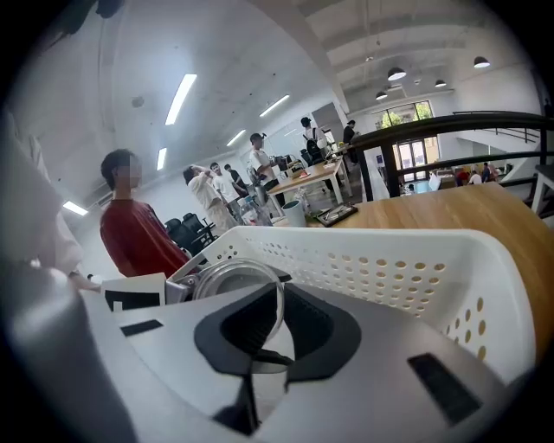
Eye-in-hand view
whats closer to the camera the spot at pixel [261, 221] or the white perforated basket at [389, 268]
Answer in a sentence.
The white perforated basket at [389, 268] is nearer.

